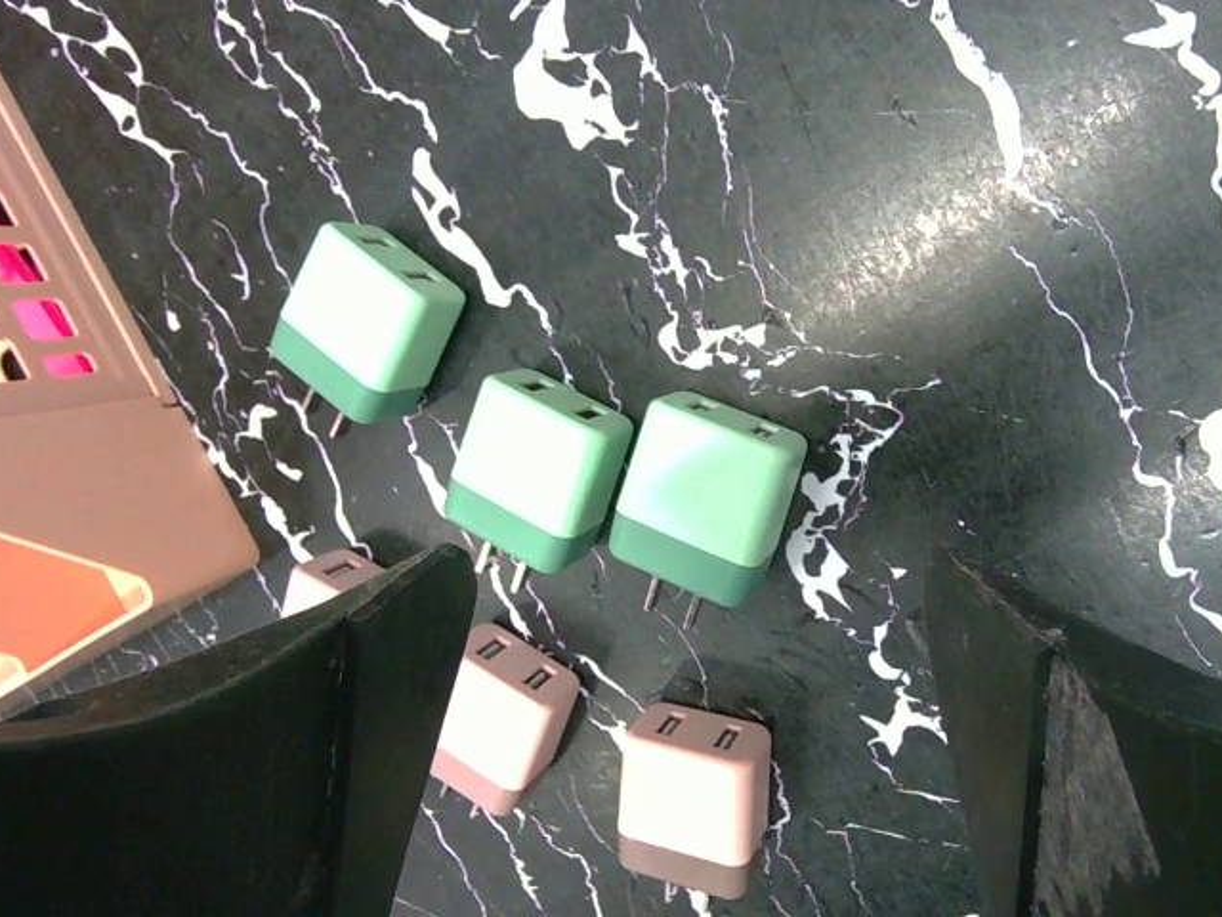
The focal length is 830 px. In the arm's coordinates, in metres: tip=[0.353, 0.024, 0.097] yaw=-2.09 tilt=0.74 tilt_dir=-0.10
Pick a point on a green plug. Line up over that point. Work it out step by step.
Green plug: pixel (715, 467)
Going straight down, the gripper lands at: (789, 488)
Error right in the picture ≈ -0.018 m
Error up in the picture ≈ 0.005 m
Picture right, in the arm's axes = (cos(yaw), sin(yaw)) = (cos(-2.09), sin(-2.09)) = (-0.496, -0.868)
Picture up, in the arm's axes = (-sin(yaw), cos(yaw)) = (0.868, -0.496)
Move = error right × picture right + error up × picture up = -0.018 × (-0.496, -0.868) + 0.005 × (0.868, -0.496) = (0.013, 0.013) m
Goal = tip + move = (0.353, 0.024) + (0.013, 0.013) = (0.366, 0.037) m
Length of the move = √(0.013² + 0.013²) = 0.018 m
Lined up before moving (within 0.02 m)? 0.018 < 0.02, so yes
